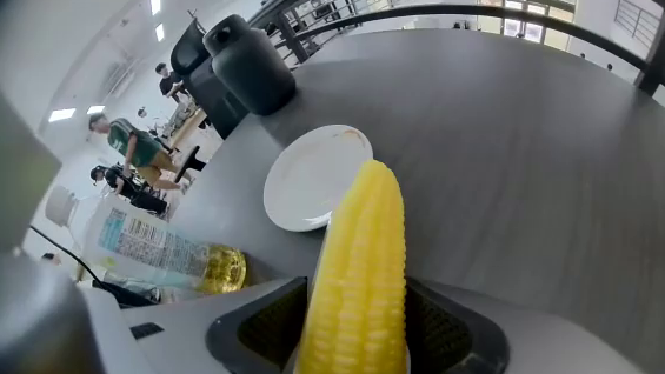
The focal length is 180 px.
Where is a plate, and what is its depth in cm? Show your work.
Position in the image: (334, 162)
Edges: (279, 225), (346, 125)
Apparent span = √((346 − 279)² + (225 − 125)²) = 120 px
True span ≈ 15.0 cm
Depth = focal length × true span / apparent span = 180 × 15.0 / 120 = 22.5 cm
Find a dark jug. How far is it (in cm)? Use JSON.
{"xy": [248, 65], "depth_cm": 27.6}
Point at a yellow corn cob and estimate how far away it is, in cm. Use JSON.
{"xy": [352, 349], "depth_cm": 5.6}
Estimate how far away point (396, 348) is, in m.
0.06
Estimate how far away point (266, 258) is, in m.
0.19
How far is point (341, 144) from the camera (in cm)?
21.7
